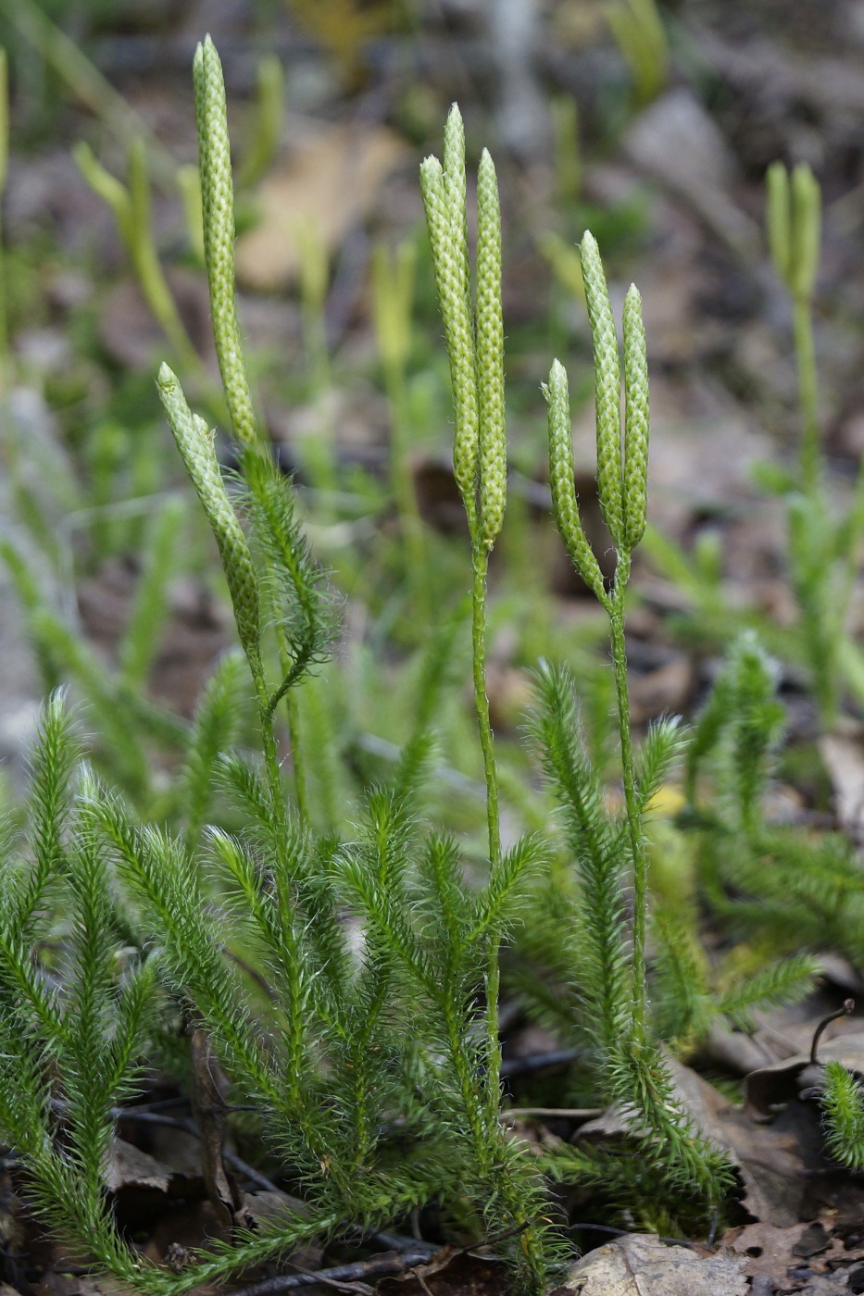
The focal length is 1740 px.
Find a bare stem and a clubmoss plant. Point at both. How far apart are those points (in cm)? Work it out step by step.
Bare stem: at (632, 791), depth ≈ 20.0 cm
Clubmoss plant: at (484, 521), depth ≈ 19.3 cm
Gap across the image ≈ 3.5 cm
Depth gap = 20.0 - 19.3 = 0.7 cm
Distance = √(gap across the image² + depth gap²) = √(3.5² + 0.7²) = 3.6 cm
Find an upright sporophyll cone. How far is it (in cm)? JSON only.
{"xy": [220, 239], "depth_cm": 19.1}
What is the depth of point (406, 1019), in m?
0.209
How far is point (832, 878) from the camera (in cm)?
25.5
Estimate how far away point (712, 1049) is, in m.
0.245
